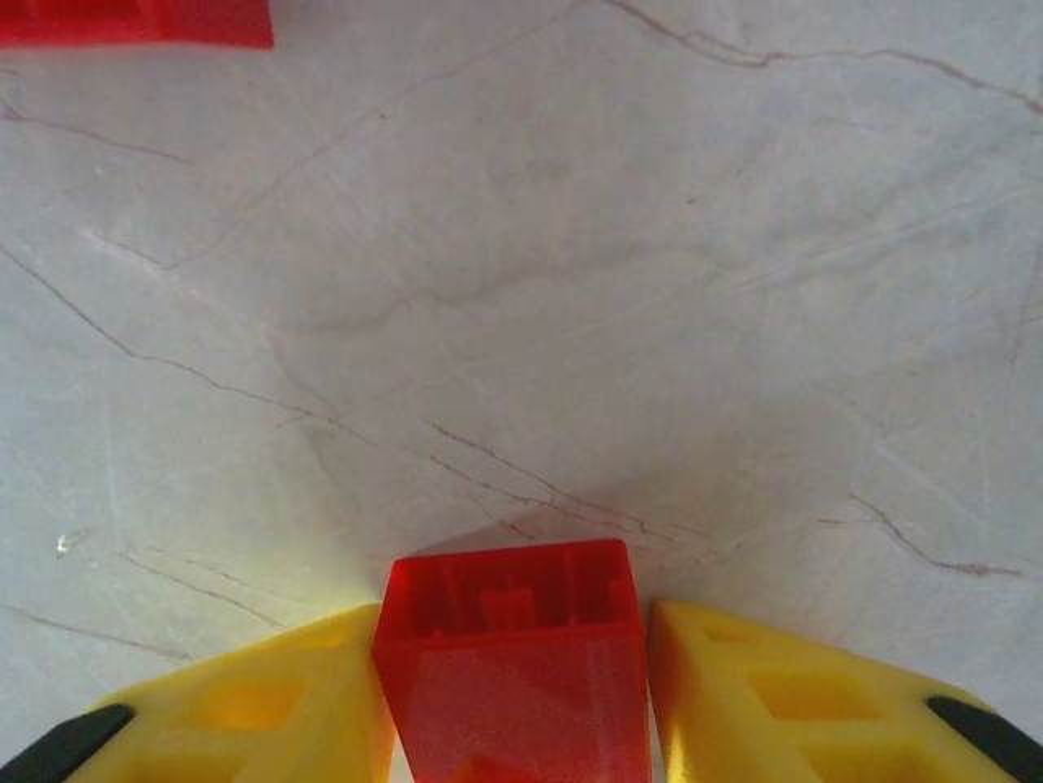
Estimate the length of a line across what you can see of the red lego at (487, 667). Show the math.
Actual span ≈ 3.1 cm
Edges: (377, 672), (644, 660)
Span in the image = √((644 - 377)² + (672 - 660)²) = 267 px
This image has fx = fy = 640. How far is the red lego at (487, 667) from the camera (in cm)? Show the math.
Distance = focal length · actual span / span in the image = 640 · 3.1 / 267 = 7.4 cm
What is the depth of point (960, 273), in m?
0.07
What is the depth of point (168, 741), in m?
0.06
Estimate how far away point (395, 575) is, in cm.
8.5
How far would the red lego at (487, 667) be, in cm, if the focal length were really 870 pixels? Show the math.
Distance = focal length · actual span / span in the image = 870 · 3.1 / 267 = 10.1 cm
